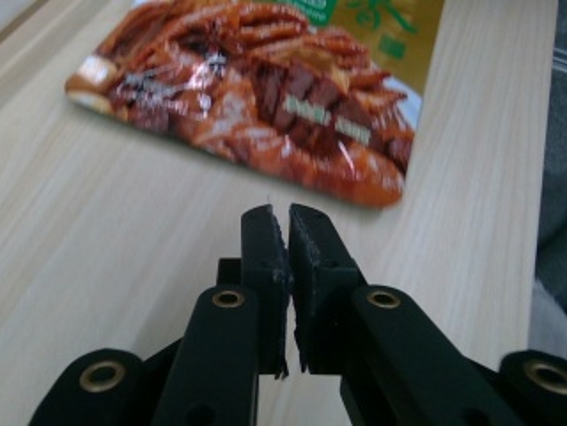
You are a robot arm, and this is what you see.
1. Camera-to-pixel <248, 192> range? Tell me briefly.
From the lens, pixel <248, 192> is about 170 millimeters away.
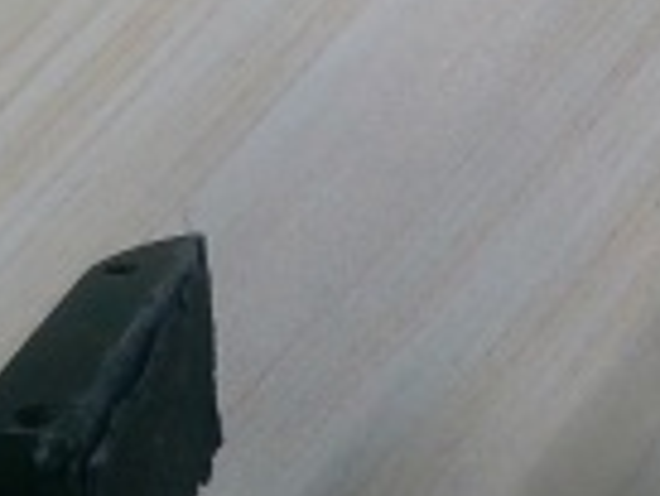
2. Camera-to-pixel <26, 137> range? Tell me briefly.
From the lens, pixel <26, 137> is about 154 millimeters away.
